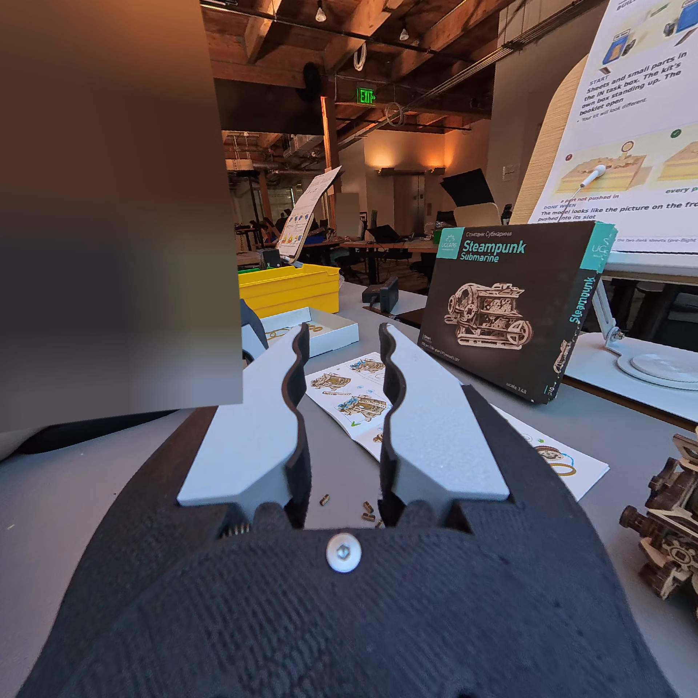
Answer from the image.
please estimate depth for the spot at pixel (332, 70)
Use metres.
4.483

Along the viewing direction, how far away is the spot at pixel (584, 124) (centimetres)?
31.3

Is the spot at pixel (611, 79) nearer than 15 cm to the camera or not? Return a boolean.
false

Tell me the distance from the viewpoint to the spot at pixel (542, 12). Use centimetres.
351.6

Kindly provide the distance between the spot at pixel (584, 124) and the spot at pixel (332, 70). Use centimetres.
581.9

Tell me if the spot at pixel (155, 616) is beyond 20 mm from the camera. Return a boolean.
true

